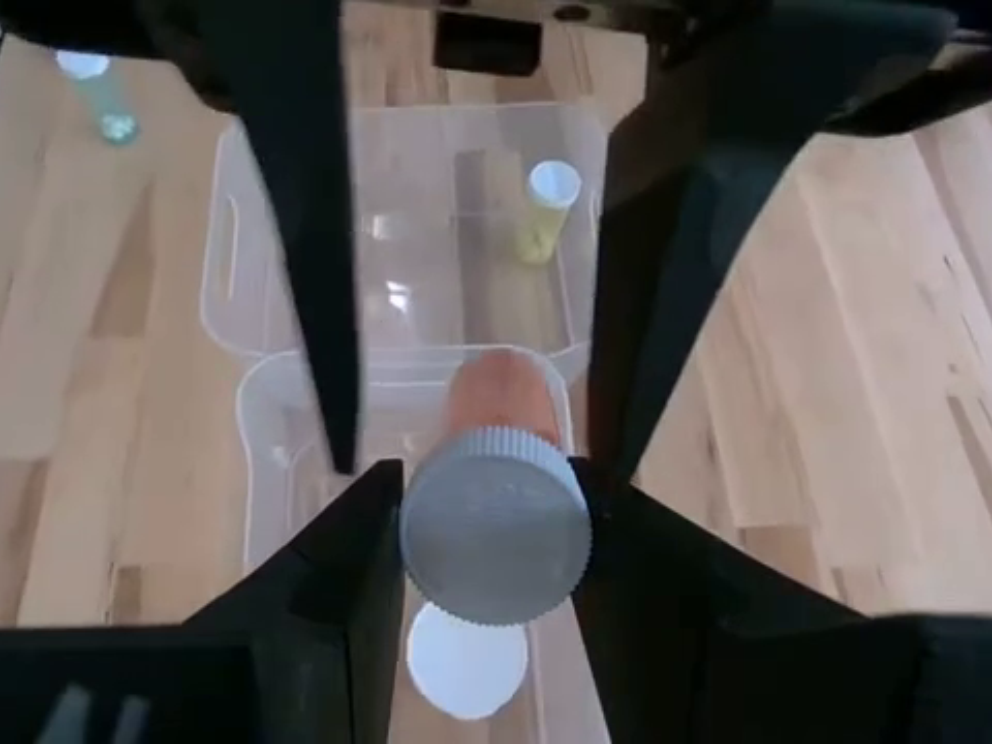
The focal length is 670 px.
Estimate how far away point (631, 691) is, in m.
0.08
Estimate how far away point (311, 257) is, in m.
0.10
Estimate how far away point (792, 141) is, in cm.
9.7
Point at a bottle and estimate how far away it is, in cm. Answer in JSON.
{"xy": [116, 131], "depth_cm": 42.4}
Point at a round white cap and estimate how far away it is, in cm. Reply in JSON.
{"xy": [552, 176], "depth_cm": 34.7}
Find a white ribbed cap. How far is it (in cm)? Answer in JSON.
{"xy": [492, 513], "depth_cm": 8.9}
